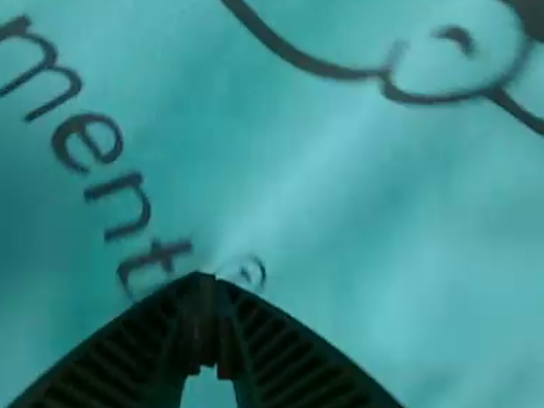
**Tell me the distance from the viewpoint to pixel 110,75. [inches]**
approximately 4.4 inches

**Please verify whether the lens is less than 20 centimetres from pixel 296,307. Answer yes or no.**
yes

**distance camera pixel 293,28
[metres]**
approximately 0.114 metres

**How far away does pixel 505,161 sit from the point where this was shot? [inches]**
approximately 5.2 inches

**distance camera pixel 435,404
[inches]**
approximately 6.3 inches

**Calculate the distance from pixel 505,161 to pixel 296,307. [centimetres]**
approximately 5.4 centimetres

